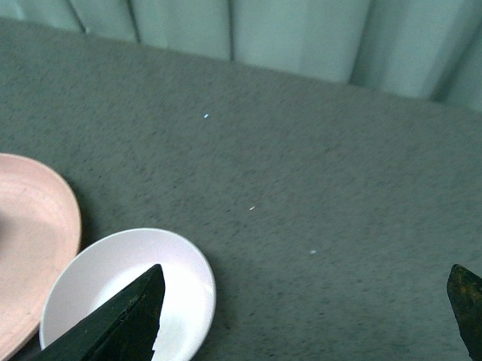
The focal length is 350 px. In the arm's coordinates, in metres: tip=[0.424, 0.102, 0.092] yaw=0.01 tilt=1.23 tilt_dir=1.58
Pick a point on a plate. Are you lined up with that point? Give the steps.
Plate: at (36, 211)
Where the gripper would land if lowered vertically: below the picture
Error right in the picture: about -0.238 m
Error up in the picture: about 0.156 m
Picture right, in the arm's axes = (cos(yaw), sin(yaw)) = (cos(0.01), sin(0.01)) = (1.000, 0.010)
Picture up, in the arm's axes = (-sin(yaw), cos(yaw)) = (-0.010, 1.000)
Move = error right * picture right + error up * picture up = -0.238 * (1.000, 0.010) + 0.156 * (-0.010, 1.000) = (-0.240, 0.154) m
Goal = tip + move = (0.424, 0.102) + (-0.240, 0.154) = (0.184, 0.256) m
Distance to move = sqrt((-0.240)^2 + 0.154^2) = 0.285 m
Lined up (within 0.02 m)? 0.285 >= 0.02, so no
